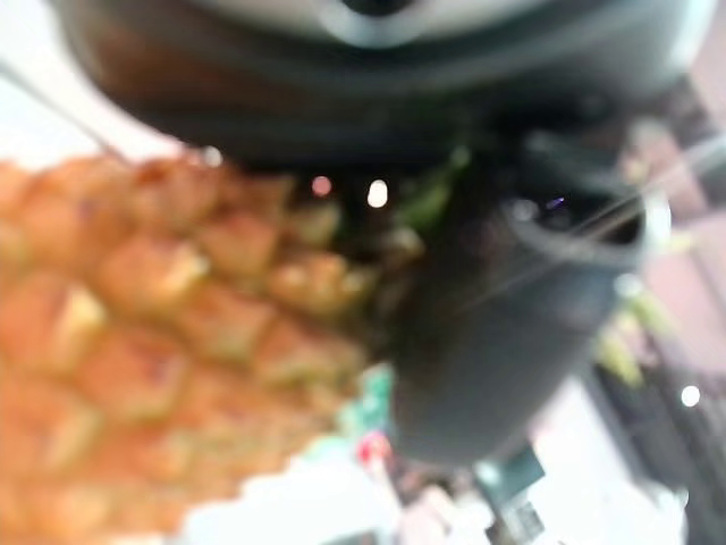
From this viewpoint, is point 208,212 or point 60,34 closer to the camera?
point 60,34

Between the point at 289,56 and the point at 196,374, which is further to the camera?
the point at 196,374

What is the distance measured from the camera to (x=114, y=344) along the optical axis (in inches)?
2.55

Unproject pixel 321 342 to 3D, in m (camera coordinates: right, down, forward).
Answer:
(-0.013, 0.013, 0.078)

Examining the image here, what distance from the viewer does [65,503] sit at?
0.222 feet

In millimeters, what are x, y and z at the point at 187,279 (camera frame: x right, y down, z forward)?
(-38, -1, 69)

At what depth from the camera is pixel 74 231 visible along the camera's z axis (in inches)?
2.69

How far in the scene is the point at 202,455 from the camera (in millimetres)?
76

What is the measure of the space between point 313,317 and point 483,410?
0.042 metres

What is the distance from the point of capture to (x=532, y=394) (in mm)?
66

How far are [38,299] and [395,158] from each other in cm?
6.9

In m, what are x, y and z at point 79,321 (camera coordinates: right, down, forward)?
(-0.054, 0.007, 0.062)

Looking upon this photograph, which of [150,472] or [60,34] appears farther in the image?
[150,472]

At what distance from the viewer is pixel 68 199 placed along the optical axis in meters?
0.071

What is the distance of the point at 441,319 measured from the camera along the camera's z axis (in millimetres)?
64

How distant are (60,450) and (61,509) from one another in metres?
0.015

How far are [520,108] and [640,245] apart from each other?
2.8cm

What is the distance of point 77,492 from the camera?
0.223 ft

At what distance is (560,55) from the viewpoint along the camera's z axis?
0.143 ft

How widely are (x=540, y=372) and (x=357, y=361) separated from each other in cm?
4.1

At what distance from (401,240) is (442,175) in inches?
0.81
